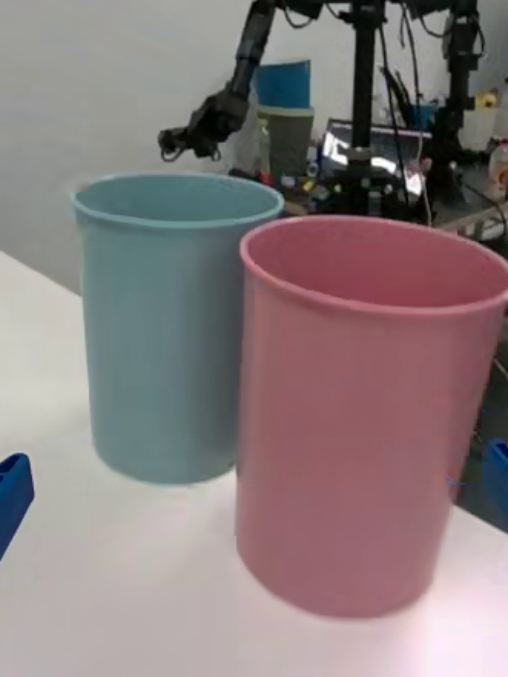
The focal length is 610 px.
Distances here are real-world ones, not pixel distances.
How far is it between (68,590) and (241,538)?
0.118 m

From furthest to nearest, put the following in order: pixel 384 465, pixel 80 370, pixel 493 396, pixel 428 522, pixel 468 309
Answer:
pixel 493 396
pixel 80 370
pixel 428 522
pixel 384 465
pixel 468 309

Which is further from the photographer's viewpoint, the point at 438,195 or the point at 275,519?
the point at 438,195

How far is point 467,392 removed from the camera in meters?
0.332

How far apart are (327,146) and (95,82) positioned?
754mm

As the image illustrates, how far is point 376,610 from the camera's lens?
395mm

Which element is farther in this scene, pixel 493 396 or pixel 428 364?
pixel 493 396

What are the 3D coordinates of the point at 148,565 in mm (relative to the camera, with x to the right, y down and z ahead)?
(-73, 156, 426)

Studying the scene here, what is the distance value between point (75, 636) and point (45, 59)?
143.1 centimetres

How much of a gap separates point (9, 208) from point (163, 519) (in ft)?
4.173

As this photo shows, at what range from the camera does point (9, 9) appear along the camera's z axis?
4.361 ft

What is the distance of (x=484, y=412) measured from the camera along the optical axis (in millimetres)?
2208

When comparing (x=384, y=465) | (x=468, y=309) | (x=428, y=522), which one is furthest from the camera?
(x=428, y=522)

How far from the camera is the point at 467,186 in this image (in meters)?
2.043

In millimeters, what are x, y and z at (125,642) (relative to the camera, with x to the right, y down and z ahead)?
(-77, 182, 374)

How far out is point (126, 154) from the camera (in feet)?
5.647

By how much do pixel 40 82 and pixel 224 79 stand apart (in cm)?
66.2

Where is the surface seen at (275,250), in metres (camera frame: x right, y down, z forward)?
(0.015, -0.061, 0.412)

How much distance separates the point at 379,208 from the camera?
958 millimetres

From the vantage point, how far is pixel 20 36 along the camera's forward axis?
53.91 inches

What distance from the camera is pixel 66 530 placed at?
45.0cm

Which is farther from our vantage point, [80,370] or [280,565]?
[80,370]

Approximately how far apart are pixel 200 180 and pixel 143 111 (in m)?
1.320
